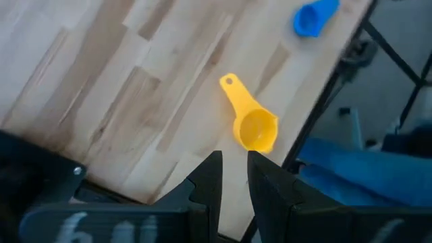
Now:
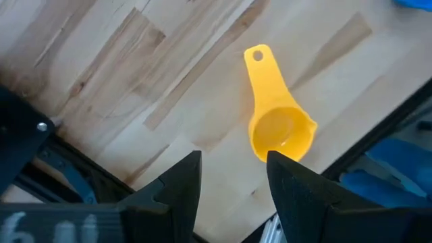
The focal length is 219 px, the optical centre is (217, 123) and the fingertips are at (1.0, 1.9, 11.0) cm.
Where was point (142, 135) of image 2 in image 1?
[155, 159]
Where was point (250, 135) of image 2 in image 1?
[237, 135]
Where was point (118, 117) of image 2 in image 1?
[134, 149]
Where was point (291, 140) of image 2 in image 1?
[263, 131]
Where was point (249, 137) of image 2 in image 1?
[236, 137]
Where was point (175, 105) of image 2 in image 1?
[177, 128]
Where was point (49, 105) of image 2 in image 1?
[75, 153]
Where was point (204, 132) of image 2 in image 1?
[203, 143]
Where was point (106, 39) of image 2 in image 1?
[118, 91]
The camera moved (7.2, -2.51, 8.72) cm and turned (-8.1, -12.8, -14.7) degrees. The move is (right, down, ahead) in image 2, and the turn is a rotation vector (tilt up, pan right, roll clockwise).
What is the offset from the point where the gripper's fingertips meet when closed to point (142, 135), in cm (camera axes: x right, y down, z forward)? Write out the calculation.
Same point in image 1: (155, 159)
Lens distortion: small
Without the rotation = (155, 159) rotated by (8.1, 12.8, 14.7) degrees = (203, 117)
Parallax in x = 203 - 142 = 61 px
Pixels from centre = 203 - 217 = -14 px
Depth = (focal length * move right - pixels from centre * move ahead) / parallax = (219 * 7.2 - (-14) * 8.72) / 61 = (1576.8 - (-122.08)) / 61 = 1698.88 / 61 = 27.9 cm
Right of the camera = (x - centre x) * depth / focal length = (142 - 217) * 27.9 / 219 = -9.6 cm
Down from the camera = (y - centre y) * depth / focal length = (135 - 123) * 27.9 / 219 = 1.5 cm
Offset = (right, down, depth) - fingertips = (-9.6, 1.5, 27.9) - (1.0, 1.9, 11.0) = (-10.6, -0.4, 16.9) cm
Between the fingers? no
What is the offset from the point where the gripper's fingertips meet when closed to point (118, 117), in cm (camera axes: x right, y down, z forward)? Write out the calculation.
Same point in image 1: (134, 149)
Lens distortion: small
Without the rotation = (134, 149) rotated by (8.1, 12.8, 14.7) degrees = (186, 103)
Parallax in x = 186 - 118 = 68 px
Pixels from centre = 186 - 217 = -31 px
Depth = (focal length * move right - pixels from centre * move ahead) / parallax = (219 * 7.2 - (-31) * 8.72) / 68 = (1576.8 - (-270.32)) / 68 = 1847.12 / 68 = 27.2 cm
Right of the camera = (x - centre x) * depth / focal length = (118 - 217) * 27.2 / 219 = -12.3 cm
Down from the camera = (y - centre y) * depth / focal length = (117 - 123) * 27.2 / 219 = -0.7 cm
Offset = (right, down, depth) - fingertips = (-12.3, -0.7, 27.2) - (1.0, 1.9, 11.0) = (-13.3, -2.6, 16.2) cm
Between the fingers? no
